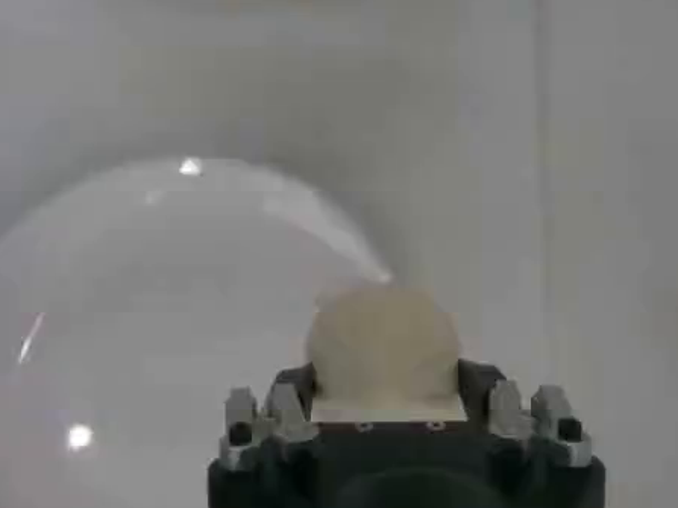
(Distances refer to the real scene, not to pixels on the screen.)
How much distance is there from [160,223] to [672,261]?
0.493m

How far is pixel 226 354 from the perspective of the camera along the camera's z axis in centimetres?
37.9

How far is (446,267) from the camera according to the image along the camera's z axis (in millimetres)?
439

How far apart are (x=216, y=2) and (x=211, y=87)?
6.1cm

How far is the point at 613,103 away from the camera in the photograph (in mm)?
491

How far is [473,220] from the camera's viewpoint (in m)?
0.449

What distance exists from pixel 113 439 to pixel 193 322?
9.5 centimetres

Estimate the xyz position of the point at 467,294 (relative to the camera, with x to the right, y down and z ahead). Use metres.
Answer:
(0.116, 0.037, 0.444)

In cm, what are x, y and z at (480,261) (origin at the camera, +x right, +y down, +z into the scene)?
(12.8, 0.7, 44.9)

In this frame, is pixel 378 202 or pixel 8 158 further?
pixel 378 202

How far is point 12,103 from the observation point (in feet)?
1.135

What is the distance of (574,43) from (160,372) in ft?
1.574

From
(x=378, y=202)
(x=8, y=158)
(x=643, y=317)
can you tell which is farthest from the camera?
(x=643, y=317)

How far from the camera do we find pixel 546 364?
17.77 inches

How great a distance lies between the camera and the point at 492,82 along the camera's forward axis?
458 millimetres

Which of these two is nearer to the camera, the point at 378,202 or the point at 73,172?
the point at 73,172

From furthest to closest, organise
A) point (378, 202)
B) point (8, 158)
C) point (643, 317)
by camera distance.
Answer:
point (643, 317) > point (378, 202) > point (8, 158)

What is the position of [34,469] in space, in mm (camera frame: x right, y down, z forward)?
(-201, 142, 338)

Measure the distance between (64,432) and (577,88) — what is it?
0.525 m

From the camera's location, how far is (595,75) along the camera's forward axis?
0.488m

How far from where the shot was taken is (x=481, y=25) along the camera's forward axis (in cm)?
45.9

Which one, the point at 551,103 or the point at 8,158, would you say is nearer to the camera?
the point at 8,158

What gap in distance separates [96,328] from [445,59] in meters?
0.358
